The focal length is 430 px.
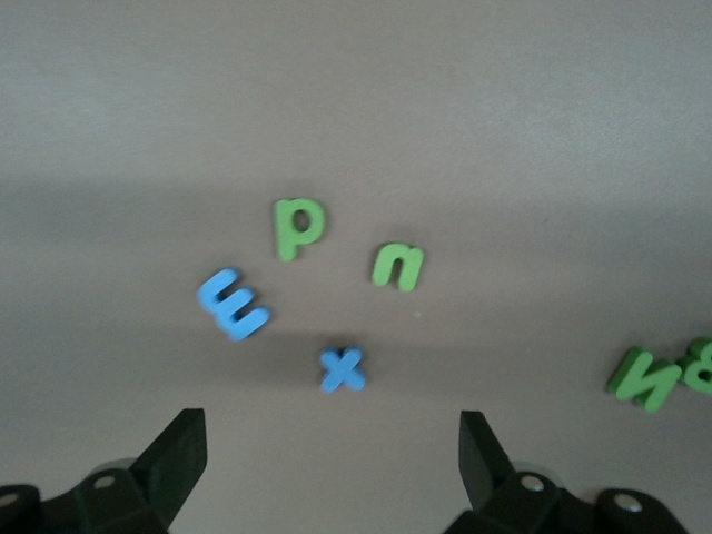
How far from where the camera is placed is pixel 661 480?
27.2 centimetres

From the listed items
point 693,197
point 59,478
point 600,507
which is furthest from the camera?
point 59,478

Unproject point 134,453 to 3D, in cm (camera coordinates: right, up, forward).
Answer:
(-13.6, -11.0, 25.8)

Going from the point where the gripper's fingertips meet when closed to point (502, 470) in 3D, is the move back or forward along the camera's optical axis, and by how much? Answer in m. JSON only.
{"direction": "back", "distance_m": 0.050}

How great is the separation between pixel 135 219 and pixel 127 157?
3.2cm

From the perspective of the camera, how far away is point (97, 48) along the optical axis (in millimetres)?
208

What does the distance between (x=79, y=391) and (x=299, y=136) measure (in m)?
0.193

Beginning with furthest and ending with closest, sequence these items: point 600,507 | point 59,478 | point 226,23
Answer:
point 59,478
point 226,23
point 600,507

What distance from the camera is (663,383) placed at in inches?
9.57

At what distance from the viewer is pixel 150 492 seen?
11.4cm

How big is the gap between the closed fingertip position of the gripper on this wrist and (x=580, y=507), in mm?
89

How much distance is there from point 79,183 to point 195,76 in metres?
0.082

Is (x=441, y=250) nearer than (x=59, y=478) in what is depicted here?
Yes

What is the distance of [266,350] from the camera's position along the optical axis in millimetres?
246

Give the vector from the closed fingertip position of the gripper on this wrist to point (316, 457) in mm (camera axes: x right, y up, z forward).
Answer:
(-16, -51, 98)

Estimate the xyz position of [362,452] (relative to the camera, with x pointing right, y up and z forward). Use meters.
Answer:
(0.002, -0.110, 0.262)

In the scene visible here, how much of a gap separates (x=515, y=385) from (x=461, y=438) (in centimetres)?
12.1

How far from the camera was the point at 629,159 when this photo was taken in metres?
0.226

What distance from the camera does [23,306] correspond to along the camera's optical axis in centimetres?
23.5

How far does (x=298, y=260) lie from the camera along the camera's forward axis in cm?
23.4

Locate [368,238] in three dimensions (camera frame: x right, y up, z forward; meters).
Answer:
(0.005, 0.018, 0.233)

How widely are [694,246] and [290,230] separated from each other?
22.3cm

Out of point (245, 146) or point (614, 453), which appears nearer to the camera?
point (245, 146)

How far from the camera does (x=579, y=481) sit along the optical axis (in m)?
0.271

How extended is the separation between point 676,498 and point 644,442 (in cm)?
4.9

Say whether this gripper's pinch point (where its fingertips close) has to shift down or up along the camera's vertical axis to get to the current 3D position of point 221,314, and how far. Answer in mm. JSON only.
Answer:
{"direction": "up", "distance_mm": 39}

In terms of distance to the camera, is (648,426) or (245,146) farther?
(648,426)
